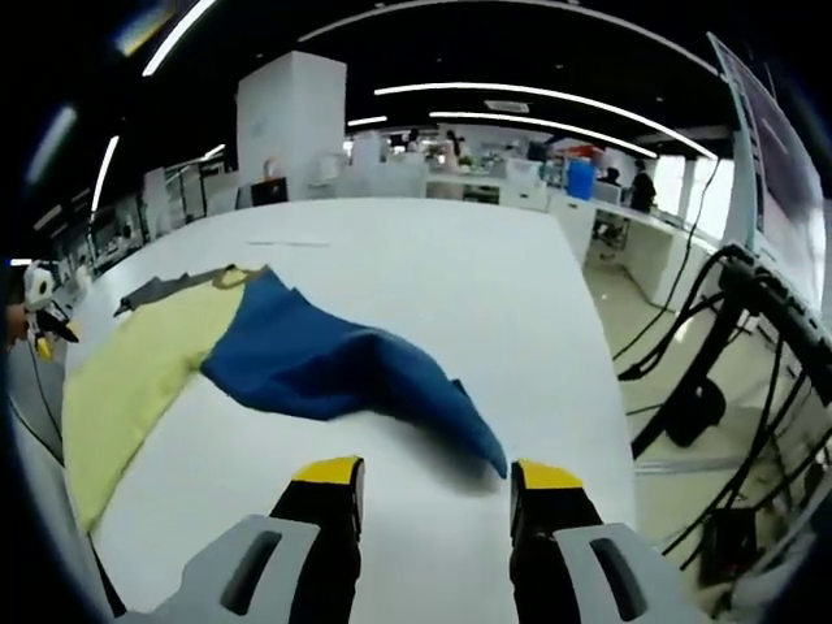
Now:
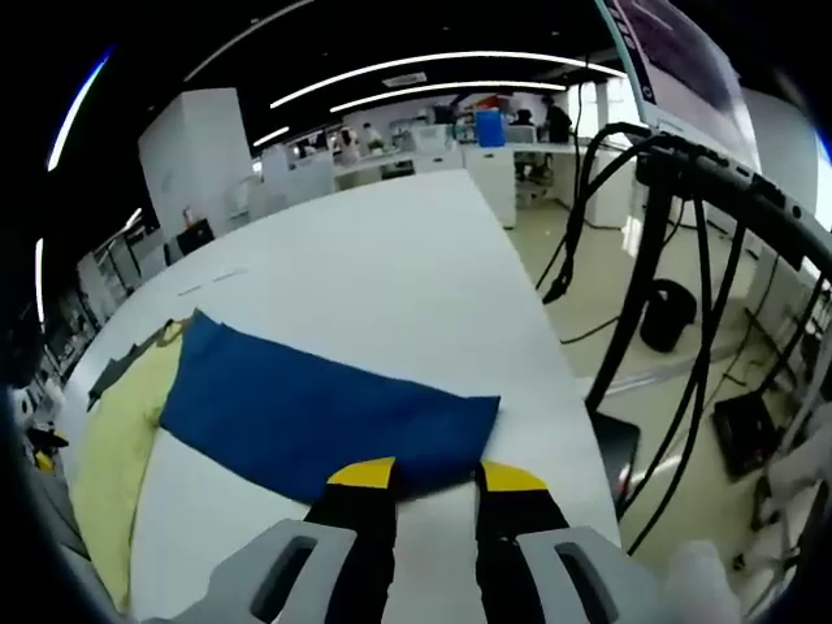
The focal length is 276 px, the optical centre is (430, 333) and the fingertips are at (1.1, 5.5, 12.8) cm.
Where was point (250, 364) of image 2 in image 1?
[317, 344]
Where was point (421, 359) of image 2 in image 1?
[483, 389]
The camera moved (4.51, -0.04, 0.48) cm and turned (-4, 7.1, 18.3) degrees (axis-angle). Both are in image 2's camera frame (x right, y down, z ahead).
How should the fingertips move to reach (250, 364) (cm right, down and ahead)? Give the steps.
Match in image 1: (317, 344)
Lens distortion: too large to triangulate
Depth ≈ 21.1 cm
Right of the camera ≈ -16.3 cm
Down from the camera ≈ 2.9 cm
Offset = (right, down, depth) - fingertips = (-16.3, 2.9, 21.1) - (1.1, 5.5, 12.8) = (-17.4, -2.6, 8.3) cm
Between the fingers? no
